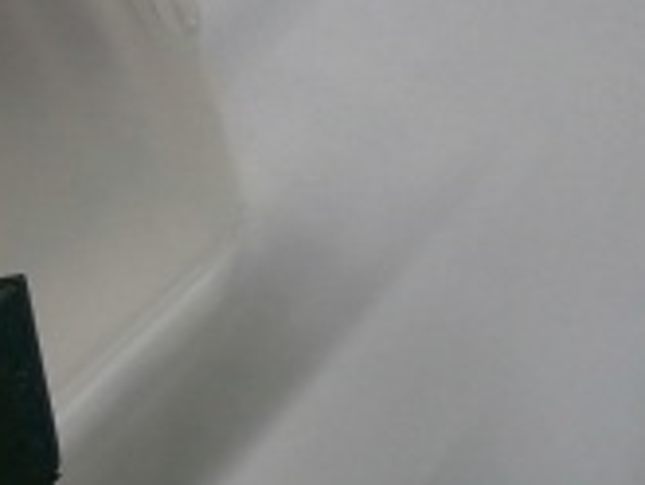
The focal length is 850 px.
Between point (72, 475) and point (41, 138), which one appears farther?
point (72, 475)

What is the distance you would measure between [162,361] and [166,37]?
6.6 cm

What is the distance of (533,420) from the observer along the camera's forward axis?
0.15m

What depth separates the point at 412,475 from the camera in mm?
148

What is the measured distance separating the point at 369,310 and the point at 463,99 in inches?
2.52

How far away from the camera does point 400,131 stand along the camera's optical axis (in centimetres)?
20.5

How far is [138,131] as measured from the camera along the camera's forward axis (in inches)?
6.11

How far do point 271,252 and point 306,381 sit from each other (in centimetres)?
3.6

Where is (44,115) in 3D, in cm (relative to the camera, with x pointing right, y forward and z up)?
(-4.3, 13.9, 1.9)

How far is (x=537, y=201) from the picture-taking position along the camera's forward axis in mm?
181

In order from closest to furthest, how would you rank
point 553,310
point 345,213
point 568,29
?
point 553,310 < point 345,213 < point 568,29

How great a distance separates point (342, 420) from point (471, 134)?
7.8 cm

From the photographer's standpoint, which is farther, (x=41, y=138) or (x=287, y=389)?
(x=287, y=389)

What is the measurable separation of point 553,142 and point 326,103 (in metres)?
0.06

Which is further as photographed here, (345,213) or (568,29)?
(568,29)

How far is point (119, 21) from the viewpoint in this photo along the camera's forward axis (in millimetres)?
141

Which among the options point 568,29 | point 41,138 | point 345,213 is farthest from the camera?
point 568,29

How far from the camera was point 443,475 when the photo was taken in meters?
0.15

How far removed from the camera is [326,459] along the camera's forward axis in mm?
154

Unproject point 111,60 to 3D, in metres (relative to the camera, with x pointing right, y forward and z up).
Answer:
(-0.033, 0.143, 0.029)

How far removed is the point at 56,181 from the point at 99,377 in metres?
0.05

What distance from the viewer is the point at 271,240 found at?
0.632ft

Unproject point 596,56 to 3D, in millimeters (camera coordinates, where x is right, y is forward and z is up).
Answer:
(67, 207, 45)
